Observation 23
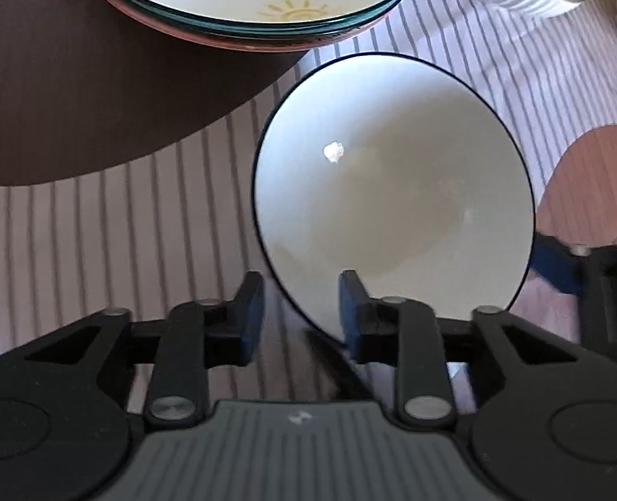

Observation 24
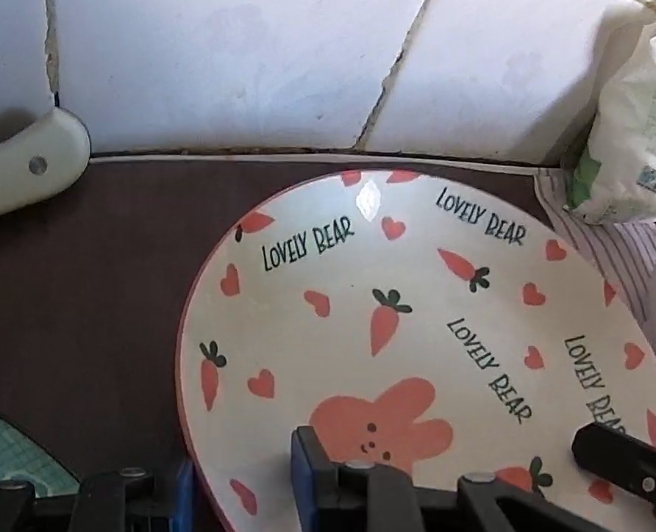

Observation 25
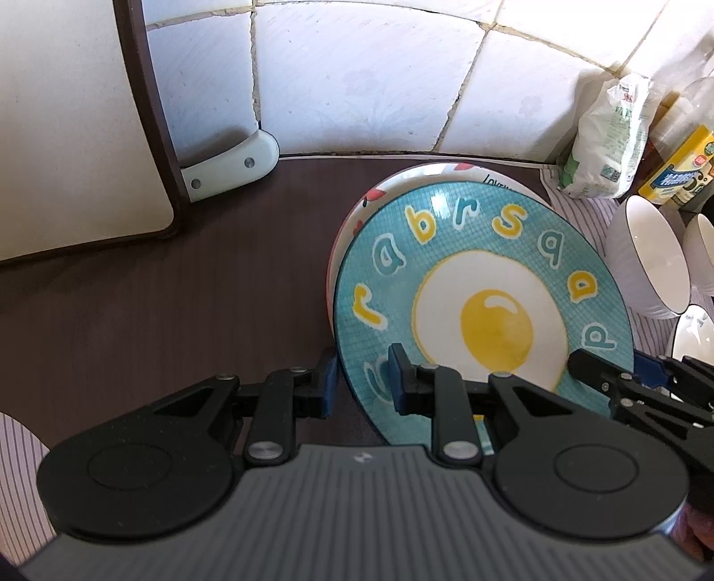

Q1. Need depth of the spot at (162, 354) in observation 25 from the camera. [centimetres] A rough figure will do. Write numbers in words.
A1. eighteen centimetres

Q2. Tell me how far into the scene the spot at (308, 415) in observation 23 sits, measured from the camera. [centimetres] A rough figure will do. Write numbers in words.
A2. seven centimetres

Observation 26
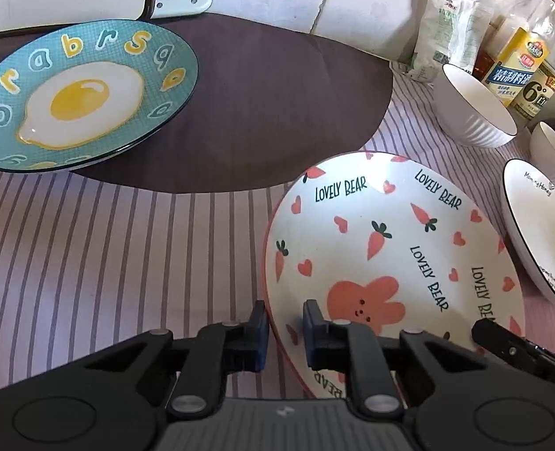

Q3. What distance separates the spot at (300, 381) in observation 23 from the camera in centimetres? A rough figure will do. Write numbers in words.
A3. nineteen centimetres

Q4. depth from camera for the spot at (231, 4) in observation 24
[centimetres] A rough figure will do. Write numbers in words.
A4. nineteen centimetres

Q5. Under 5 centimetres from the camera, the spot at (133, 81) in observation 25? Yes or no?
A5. no

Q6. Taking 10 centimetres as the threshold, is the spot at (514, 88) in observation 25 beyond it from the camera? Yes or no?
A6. yes

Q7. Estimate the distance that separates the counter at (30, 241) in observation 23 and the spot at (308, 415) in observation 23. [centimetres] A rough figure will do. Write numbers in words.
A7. seventeen centimetres

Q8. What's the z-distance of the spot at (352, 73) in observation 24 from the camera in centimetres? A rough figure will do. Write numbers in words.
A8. twenty-four centimetres

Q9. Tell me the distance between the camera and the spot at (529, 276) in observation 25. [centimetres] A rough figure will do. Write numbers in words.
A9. twenty centimetres

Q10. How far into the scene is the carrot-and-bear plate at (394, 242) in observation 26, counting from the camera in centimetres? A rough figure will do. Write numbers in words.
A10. twenty-two centimetres

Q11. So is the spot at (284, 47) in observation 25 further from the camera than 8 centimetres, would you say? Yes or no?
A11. yes

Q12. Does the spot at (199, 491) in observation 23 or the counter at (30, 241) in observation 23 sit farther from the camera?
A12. the counter at (30, 241) in observation 23

